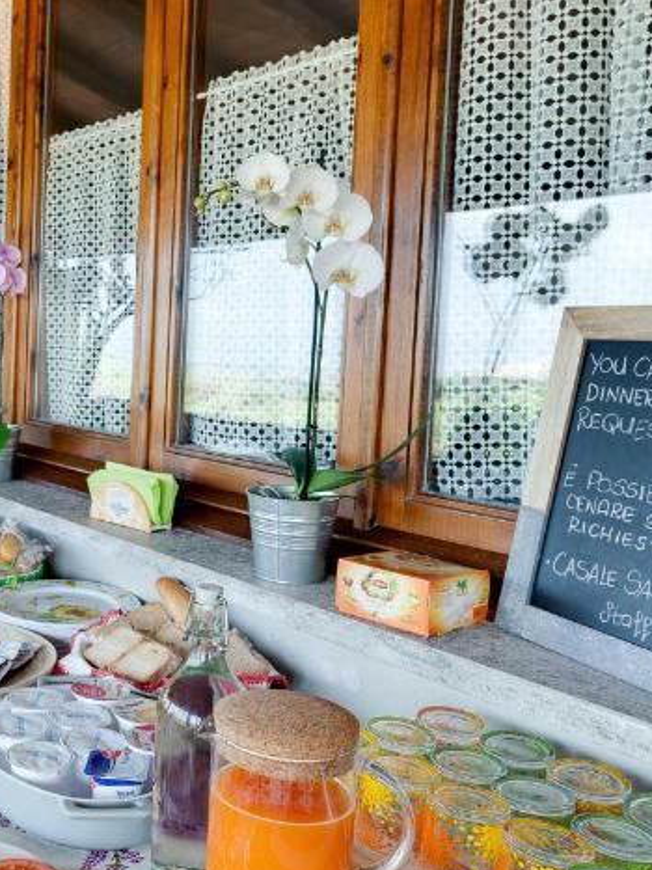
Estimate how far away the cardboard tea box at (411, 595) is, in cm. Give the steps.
Endpoints: (334, 581), (488, 611)
Physical size ≈ 16.6 cm
Size in the image = √((488 - 334)² + (611 - 581)²) = 157 px
Focal length ≈ 1020 px
Distance from the camera = focal length · physical size / size in the image = 1020 · 16.6 / 157 = 107.8 cm
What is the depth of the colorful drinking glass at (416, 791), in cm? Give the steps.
Endpoints: (378, 755), (419, 848)
Physical size ≈ 8.2 cm
Size in the image = √((419 - 378)² + (848 - 755)²) = 102 px
Distance from the camera = focal length · physical size / size in the image = 1020 · 8.2 / 102 = 82.0 cm
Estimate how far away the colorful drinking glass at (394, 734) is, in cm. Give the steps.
Endpoints: (362, 734), (434, 741)
Physical size ≈ 6.3 cm
Size in the image = √((434 - 362)² + (741 - 734)²) = 72 px
Distance from the camera = focal length · physical size / size in the image = 1020 · 6.3 / 72 = 89.2 cm
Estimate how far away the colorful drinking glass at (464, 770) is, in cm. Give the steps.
Endpoints: (432, 761), (507, 771)
Physical size ≈ 6.3 cm
Size in the image = √((507 - 432)² + (771 - 761)²) = 76 px
Distance from the camera = focal length · physical size / size in the image = 1020 · 6.3 / 76 = 84.6 cm
